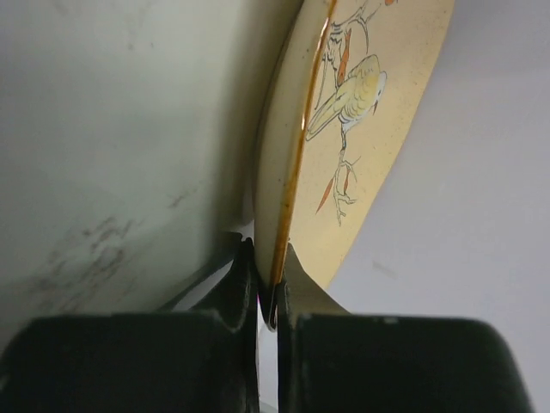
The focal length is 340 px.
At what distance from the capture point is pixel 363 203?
0.243 meters

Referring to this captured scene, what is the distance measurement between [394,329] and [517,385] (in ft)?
0.037

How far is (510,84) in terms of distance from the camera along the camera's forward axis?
218 millimetres

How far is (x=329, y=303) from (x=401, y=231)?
7.96 inches

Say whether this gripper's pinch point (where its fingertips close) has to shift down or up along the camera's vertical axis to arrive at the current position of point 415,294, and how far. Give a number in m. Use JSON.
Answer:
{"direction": "down", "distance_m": 0.052}

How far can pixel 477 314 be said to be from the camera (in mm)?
264

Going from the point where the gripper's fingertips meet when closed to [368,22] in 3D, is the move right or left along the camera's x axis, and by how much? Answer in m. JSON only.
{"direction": "right", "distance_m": 0.041}

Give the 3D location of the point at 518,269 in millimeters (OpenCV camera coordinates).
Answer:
(181, 46, 245)

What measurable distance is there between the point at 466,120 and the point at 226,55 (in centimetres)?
21.6

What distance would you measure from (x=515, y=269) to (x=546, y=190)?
61 mm

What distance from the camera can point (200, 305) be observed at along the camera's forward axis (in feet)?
0.277

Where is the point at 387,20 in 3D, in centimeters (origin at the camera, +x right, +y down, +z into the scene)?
(5.2, -8.5, 15.2)

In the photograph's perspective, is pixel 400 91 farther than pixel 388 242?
No

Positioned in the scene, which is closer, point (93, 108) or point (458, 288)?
point (93, 108)

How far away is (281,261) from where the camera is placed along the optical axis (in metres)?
0.102

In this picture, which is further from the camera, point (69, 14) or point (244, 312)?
point (244, 312)

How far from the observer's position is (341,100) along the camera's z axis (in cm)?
15.0

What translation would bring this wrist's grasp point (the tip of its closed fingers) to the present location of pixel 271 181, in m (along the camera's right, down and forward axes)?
(0.001, -0.028, -0.054)

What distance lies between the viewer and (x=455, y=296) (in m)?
0.266

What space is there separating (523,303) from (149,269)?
0.927 ft

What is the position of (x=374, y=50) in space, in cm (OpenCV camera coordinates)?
(4.7, -7.2, 15.4)

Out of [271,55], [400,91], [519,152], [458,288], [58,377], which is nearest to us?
[58,377]

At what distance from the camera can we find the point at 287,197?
92mm

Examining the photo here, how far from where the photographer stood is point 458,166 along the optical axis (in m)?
0.241

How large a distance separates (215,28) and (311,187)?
10.6cm

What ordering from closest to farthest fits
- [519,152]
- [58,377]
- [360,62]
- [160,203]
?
[58,377]
[160,203]
[360,62]
[519,152]

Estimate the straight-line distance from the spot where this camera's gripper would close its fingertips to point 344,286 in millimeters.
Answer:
167
